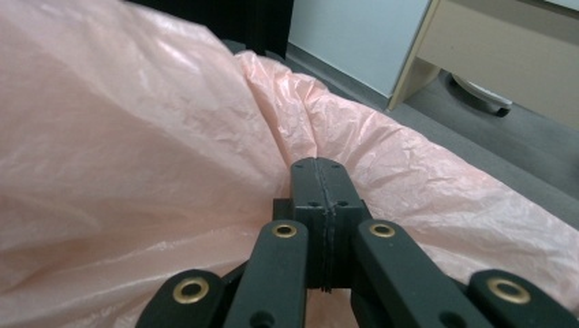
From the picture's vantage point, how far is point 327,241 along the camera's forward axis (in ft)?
0.273

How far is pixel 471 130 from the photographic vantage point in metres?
1.567

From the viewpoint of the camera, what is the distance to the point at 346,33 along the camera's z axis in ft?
5.133

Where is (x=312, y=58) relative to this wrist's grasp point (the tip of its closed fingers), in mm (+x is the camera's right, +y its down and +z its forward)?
(134, -649, 1690)

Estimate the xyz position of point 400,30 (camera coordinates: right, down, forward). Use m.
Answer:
(0.517, -0.612, 1.359)

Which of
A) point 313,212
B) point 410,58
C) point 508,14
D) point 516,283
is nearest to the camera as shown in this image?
point 516,283

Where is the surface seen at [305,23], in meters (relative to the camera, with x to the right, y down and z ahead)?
(0.097, -0.810, 1.713)

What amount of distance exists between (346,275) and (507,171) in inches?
64.75

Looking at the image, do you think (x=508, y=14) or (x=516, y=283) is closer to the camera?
(x=516, y=283)

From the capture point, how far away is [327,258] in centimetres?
8.4

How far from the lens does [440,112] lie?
5.410 ft

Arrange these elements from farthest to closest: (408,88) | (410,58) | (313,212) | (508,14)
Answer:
(408,88) → (410,58) → (508,14) → (313,212)

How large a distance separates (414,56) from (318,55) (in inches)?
22.50

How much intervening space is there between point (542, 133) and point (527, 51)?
764mm

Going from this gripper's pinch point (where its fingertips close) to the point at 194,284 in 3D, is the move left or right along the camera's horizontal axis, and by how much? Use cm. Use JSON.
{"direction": "left", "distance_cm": 2.7}

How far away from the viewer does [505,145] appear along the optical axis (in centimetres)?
150.6

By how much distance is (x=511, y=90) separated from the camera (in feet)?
3.902

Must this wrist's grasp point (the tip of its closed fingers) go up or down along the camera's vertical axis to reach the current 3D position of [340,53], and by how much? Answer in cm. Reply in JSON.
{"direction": "up", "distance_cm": 61.9}

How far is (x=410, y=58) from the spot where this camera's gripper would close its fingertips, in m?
1.507

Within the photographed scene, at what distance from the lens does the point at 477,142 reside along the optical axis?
1.503m

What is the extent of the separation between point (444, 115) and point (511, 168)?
1.384 feet

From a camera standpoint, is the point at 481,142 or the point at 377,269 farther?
the point at 481,142

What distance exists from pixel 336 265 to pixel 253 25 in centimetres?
161.4

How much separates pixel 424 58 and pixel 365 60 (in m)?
0.297

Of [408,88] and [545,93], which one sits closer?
[545,93]

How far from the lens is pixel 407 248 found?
0.215 ft

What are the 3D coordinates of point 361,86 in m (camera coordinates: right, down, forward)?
(0.407, -0.432, 1.663)
